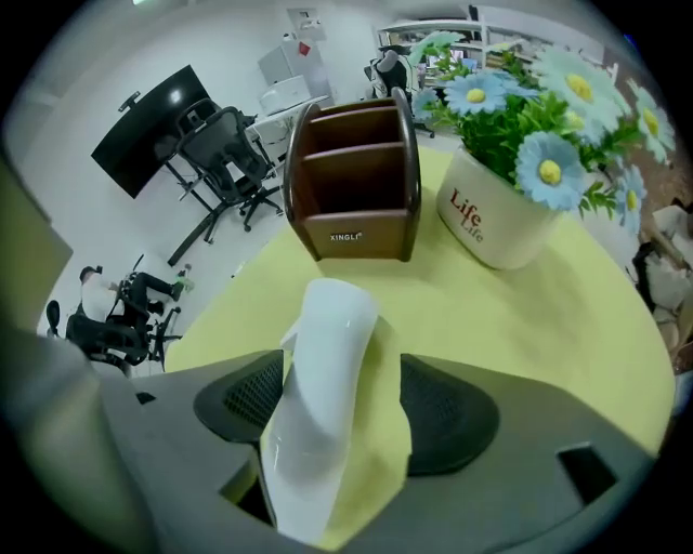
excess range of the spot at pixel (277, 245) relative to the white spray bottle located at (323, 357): 0.11 meters
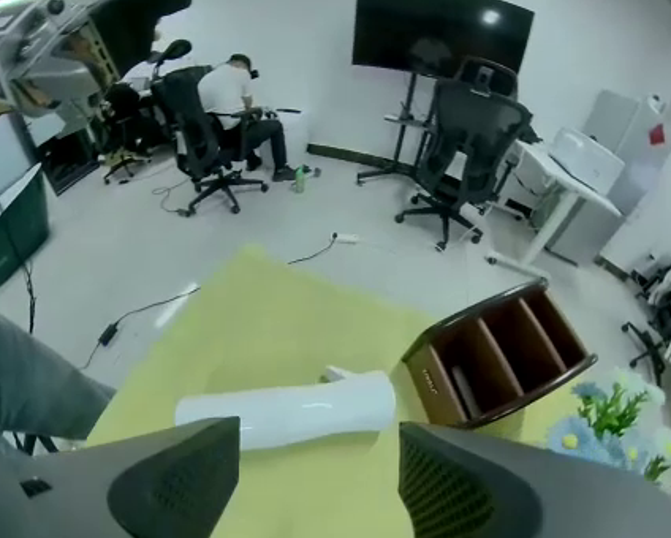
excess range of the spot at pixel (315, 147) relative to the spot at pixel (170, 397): 2.38 meters
